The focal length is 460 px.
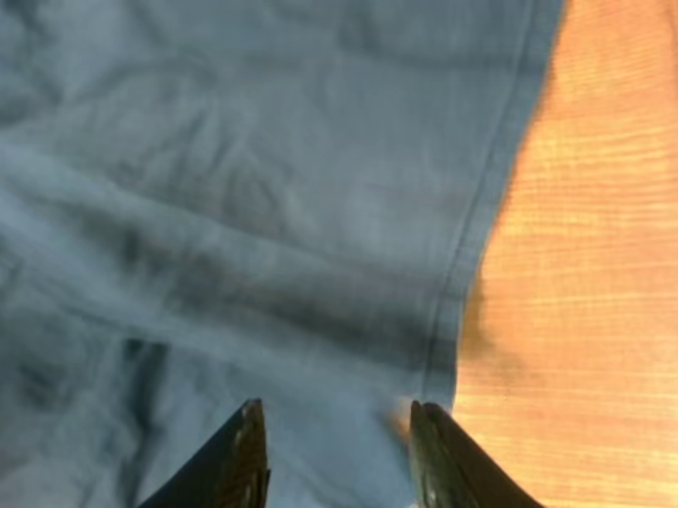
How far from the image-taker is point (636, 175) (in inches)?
6.93

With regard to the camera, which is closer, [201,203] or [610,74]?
[610,74]

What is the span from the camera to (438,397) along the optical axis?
22.0 centimetres

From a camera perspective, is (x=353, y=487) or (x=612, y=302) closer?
(x=612, y=302)

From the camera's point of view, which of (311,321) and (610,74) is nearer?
(610,74)

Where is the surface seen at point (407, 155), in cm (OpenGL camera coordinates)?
(3.1, 4.5, -20.9)

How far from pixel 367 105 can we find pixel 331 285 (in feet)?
0.293

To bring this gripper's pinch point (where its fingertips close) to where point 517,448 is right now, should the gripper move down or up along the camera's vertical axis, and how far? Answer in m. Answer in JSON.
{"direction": "down", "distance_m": 0.055}

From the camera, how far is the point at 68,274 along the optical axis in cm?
29.2

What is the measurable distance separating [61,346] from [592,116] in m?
0.326

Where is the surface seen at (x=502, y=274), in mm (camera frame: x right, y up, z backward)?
(72, -9, -201)

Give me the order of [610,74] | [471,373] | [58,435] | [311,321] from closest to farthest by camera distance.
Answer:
[610,74]
[471,373]
[311,321]
[58,435]

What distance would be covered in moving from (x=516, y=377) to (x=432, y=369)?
3.8 cm

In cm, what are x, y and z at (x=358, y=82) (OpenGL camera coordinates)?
(0.9, 8.0, -21.2)

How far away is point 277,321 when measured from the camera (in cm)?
24.8

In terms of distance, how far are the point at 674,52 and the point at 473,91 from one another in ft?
0.239

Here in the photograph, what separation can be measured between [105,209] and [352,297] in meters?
0.164

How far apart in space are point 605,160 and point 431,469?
0.509 feet

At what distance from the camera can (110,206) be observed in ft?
0.910

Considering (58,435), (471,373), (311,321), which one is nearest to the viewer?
(471,373)

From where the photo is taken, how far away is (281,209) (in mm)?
236

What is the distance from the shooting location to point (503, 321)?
0.666ft

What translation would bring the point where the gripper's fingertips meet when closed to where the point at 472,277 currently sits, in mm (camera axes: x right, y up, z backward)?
(58, 24, -111)

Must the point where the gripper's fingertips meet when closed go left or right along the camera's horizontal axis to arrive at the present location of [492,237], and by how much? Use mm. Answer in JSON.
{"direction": "right", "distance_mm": 66}

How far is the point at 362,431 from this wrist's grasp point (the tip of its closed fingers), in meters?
0.154

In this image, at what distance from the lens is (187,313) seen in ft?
0.876

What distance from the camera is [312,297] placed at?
0.779 ft
